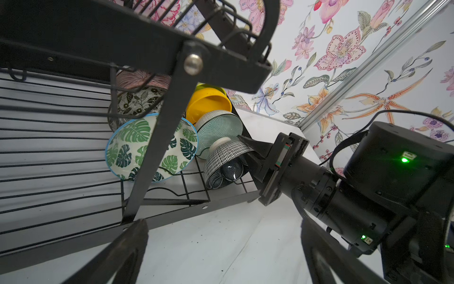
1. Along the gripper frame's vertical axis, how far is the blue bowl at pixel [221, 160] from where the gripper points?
down: 5.2cm
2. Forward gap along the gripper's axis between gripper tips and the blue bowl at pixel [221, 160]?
14.6cm
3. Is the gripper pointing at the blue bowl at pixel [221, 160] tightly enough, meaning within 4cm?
no
